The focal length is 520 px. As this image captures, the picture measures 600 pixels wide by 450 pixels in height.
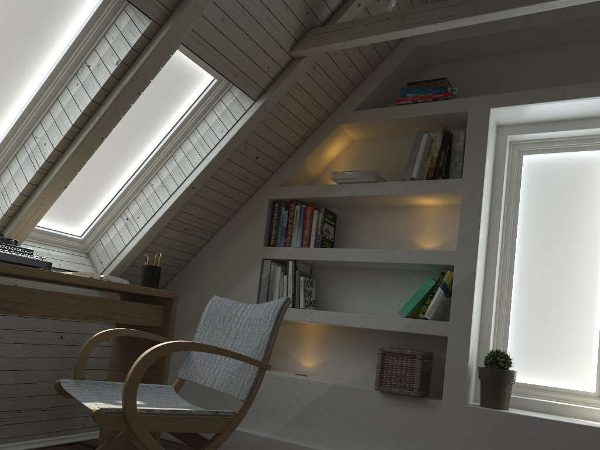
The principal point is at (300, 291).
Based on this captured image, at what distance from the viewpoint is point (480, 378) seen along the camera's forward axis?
88.2 inches

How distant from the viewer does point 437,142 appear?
243 cm

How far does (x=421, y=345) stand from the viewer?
2.54 metres

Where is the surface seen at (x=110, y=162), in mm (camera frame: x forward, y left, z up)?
(2495, 918, 629)

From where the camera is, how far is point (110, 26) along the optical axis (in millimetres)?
1896

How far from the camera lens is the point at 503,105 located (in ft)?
7.49

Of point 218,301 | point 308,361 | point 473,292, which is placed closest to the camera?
point 218,301

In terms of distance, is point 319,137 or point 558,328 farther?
point 319,137

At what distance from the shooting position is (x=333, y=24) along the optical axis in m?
2.13

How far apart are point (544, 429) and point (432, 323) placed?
2.01 feet

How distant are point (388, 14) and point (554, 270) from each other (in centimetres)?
137

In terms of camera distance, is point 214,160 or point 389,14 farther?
point 214,160

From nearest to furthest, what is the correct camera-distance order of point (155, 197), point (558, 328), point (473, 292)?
point (473, 292) < point (558, 328) < point (155, 197)

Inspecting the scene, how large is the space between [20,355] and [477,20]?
2.37m

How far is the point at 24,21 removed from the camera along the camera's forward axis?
1814 mm

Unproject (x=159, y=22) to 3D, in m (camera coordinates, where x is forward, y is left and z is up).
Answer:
(1.81, 0.49, 0.95)

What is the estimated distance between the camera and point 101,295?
8.99 feet

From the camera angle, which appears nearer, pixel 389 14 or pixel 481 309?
pixel 389 14

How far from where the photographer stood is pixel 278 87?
230cm

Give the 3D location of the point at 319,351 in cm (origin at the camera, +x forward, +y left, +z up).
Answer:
(280, -10, -33)

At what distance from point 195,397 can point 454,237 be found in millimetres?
1650

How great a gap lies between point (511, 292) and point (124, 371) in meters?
1.92

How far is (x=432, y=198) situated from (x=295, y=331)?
1.03 metres
